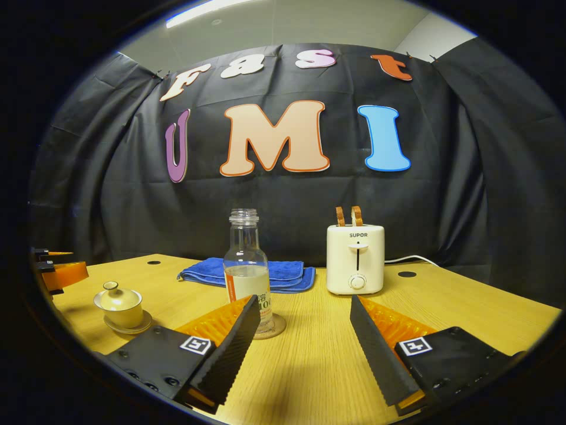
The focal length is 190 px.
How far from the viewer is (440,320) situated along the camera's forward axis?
0.173 metres

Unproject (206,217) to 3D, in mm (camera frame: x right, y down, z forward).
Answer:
(-293, 20, 679)

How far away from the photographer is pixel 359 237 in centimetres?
34.3

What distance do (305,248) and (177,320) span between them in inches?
17.97

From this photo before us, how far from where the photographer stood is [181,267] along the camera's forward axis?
0.583m

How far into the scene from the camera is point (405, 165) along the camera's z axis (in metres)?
0.520

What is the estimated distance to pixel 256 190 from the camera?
63.3cm

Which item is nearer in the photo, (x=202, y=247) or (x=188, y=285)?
(x=188, y=285)

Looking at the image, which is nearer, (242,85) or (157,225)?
(242,85)

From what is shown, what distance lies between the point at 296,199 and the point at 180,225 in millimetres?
499

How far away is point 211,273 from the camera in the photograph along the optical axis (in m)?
0.475

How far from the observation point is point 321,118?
58.1 cm

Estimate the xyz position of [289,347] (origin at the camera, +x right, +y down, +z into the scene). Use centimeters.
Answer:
(0.0, 20.8, 19.5)

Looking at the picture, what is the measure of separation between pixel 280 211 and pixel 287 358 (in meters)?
0.494

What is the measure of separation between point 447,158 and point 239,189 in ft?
2.568

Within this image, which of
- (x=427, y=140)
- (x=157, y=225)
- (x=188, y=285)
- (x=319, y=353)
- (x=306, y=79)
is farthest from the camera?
(x=157, y=225)

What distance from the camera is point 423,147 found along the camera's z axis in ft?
1.633

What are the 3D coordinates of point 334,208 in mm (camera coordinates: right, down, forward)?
(163, -16, 582)

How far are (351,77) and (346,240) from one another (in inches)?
29.42

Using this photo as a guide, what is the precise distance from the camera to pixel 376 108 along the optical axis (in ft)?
1.759

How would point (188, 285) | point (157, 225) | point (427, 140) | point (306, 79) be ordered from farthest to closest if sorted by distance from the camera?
point (157, 225), point (306, 79), point (427, 140), point (188, 285)

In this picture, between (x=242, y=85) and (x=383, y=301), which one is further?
(x=242, y=85)

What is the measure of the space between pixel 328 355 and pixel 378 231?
27.2 centimetres
